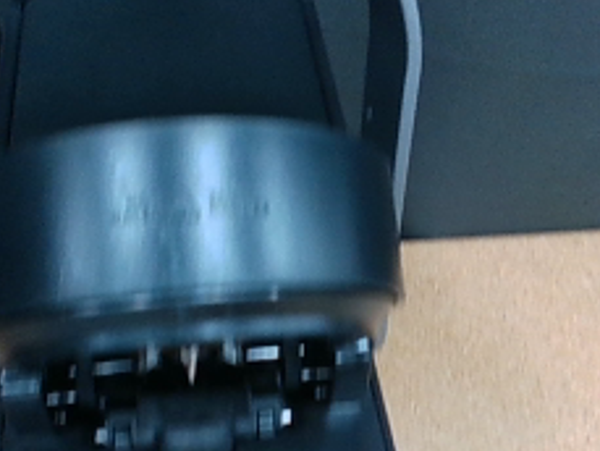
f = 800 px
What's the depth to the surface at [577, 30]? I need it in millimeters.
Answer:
about 469 mm
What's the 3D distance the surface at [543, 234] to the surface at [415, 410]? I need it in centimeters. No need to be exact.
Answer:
about 20 cm
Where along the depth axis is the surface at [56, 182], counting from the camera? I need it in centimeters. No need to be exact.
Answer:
about 16 cm
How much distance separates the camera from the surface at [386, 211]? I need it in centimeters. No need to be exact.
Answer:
about 18 cm
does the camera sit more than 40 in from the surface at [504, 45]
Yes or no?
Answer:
no
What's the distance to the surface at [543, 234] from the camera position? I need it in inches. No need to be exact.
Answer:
about 26 in
